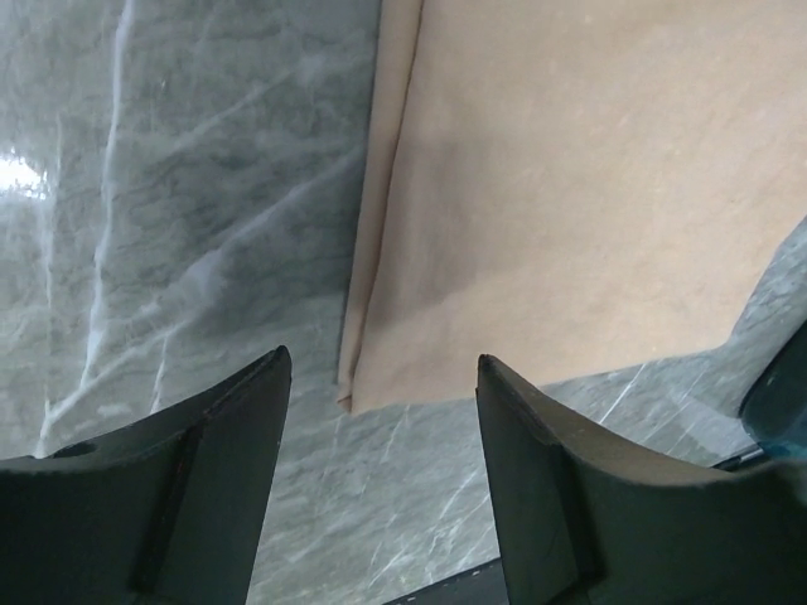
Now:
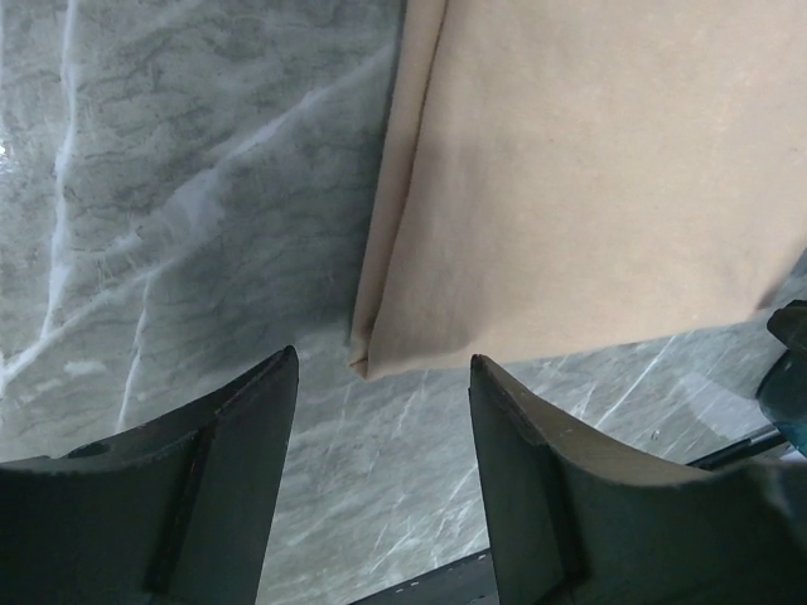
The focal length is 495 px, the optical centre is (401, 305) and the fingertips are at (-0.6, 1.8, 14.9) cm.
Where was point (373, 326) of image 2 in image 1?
[357, 362]
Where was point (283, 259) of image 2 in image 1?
[277, 315]
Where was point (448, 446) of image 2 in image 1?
[434, 469]
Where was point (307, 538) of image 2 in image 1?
[306, 555]
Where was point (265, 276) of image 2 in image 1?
[262, 331]
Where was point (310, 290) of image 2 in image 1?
[301, 340]
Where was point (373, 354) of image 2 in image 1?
[358, 390]
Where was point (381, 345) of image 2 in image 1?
[366, 377]
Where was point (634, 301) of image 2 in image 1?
[594, 338]
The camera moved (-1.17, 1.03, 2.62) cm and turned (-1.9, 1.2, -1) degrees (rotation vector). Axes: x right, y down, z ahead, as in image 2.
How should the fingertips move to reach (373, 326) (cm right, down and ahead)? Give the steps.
Match in image 1: (357, 362)
Lens distortion: small
Without the rotation = (357, 362) rotated by (1.9, -1.2, 1) degrees = (346, 345)
Parallax in x = 346 - 373 = -27 px
Pixels from centre = 346 - 401 = -55 px
Depth = (focal length · move right - pixels from centre · move ahead) / parallax = (495 · (-1.17) - (-55) · 2.62) / (-27) = (-579.15 - (-144.1)) / (-27) = -435.05 / (-27) = 16.1 cm
Right of the camera = (x - centre x) · depth / focal length = (373 - 401) · 16.1 / 495 = -0.9 cm
Down from the camera = (y - centre y) · depth / focal length = (326 - 305) · 16.1 / 495 = 0.7 cm
Offset = (right, down, depth) - fingertips = (-0.9, 0.7, 16.1) - (-0.6, 1.8, 14.9) = (-0.3, -1.1, 1.2) cm
Between the fingers? no
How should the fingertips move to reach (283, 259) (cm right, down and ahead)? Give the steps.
Match in image 1: (277, 315)
Lens distortion: small
Without the rotation = (277, 315) rotated by (1.9, -1.2, 1) degrees = (266, 296)
Parallax in y = 296 - 259 = 37 px
Pixels from centre = 296 - 305 = -9 px
Depth = (focal length · move down - pixels from centre · move ahead) / parallax = (495 · 1.03 - (-9) · 2.62) / 37 = (509.85 - (-23.58)) / 37 = 533.43 / 37 = 14.4 cm
Right of the camera = (x - centre x) · depth / focal length = (283 - 401) · 14.4 / 495 = -3.4 cm
Down from the camera = (y - centre y) · depth / focal length = (259 - 305) · 14.4 / 495 = -1.3 cm
Offset = (right, down, depth) - fingertips = (-3.4, -1.3, 14.4) - (-0.6, 1.8, 14.9) = (-2.8, -3.1, -0.5) cm
Between the fingers? no
